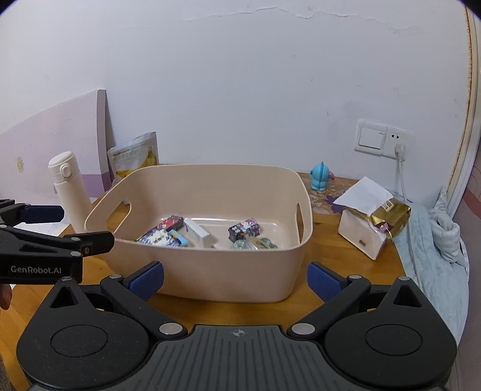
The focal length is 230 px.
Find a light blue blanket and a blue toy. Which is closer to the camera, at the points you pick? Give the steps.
Light blue blanket: at (423, 269), depth ≈ 34.7 cm
Blue toy: at (321, 174), depth ≈ 50.8 cm
Comparison: 34.7 < 50.8
Closer: light blue blanket
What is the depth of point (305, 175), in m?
0.61
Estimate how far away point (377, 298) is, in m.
0.08
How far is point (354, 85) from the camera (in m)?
0.45
